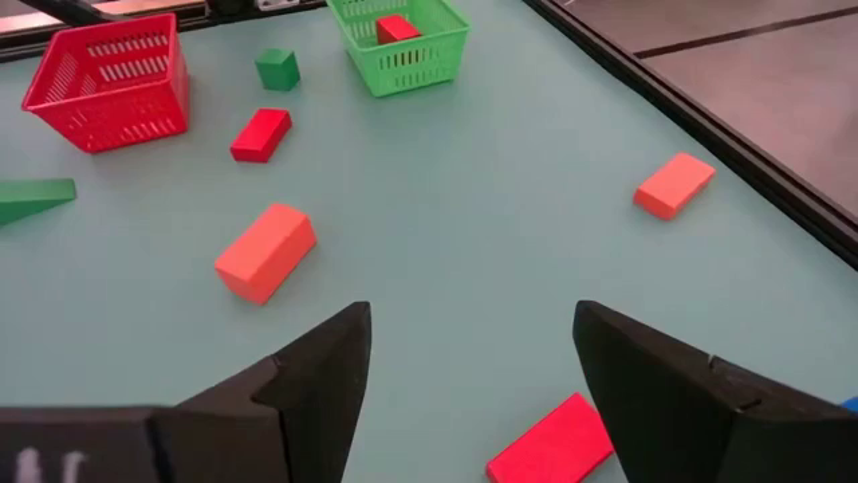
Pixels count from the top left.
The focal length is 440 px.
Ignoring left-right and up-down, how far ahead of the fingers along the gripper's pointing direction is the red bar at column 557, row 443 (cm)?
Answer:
6.2 cm
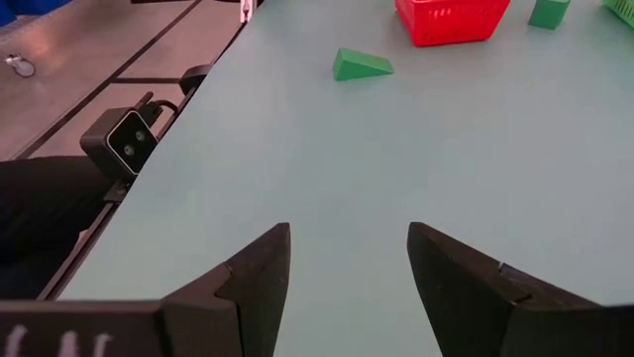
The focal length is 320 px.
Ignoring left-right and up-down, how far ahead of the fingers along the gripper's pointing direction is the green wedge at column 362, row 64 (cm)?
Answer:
26.2 cm
